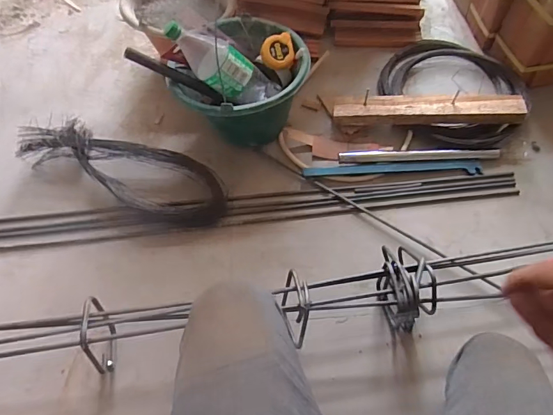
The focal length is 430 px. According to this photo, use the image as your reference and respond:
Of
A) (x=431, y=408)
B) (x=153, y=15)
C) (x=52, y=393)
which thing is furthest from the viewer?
(x=153, y=15)

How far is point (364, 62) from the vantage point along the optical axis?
1.018 meters

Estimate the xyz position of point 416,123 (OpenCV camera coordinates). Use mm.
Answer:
(301, -181, 880)

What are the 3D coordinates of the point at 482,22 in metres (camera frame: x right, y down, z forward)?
(0.514, -0.460, 0.991)

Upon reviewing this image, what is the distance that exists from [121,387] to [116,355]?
5.1 centimetres

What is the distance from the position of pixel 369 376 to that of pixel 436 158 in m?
0.451

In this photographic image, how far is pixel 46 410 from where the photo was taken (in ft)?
2.431

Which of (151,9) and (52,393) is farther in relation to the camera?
(151,9)

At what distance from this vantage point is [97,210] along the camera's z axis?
0.900 metres

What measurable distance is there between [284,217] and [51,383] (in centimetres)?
47.8

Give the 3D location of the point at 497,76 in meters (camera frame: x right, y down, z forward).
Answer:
(0.521, -0.308, 0.943)

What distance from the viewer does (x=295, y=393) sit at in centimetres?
49.1

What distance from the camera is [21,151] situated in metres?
0.929

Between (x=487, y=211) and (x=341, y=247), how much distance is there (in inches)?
12.48

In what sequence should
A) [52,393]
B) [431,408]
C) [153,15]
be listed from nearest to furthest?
[431,408] → [52,393] → [153,15]

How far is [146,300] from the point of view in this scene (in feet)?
2.671

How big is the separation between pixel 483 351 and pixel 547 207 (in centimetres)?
38.0

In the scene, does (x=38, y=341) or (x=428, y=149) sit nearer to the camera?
(x=38, y=341)

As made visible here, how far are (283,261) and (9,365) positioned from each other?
485mm

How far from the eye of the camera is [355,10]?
101.7cm

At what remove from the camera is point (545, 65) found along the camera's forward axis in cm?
91.1

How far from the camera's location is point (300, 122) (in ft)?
3.150

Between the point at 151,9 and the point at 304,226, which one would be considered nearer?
the point at 304,226
